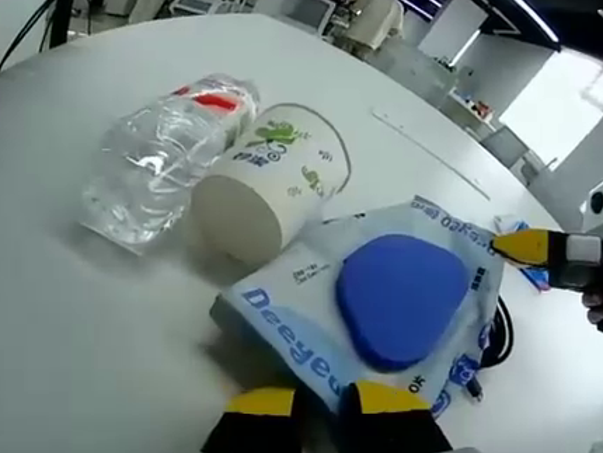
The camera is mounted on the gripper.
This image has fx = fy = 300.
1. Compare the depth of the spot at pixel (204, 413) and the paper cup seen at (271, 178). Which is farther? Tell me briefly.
The farther one is the paper cup seen at (271, 178).
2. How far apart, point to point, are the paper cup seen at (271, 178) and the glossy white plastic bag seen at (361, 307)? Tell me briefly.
That's roughly 7.8 cm.
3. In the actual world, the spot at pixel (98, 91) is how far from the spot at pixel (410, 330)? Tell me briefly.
Roughly 31.4 cm.
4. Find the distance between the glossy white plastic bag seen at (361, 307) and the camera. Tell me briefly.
It's roughly 14.6 cm from the lens.
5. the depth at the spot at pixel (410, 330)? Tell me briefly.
The depth is 14.1 cm.
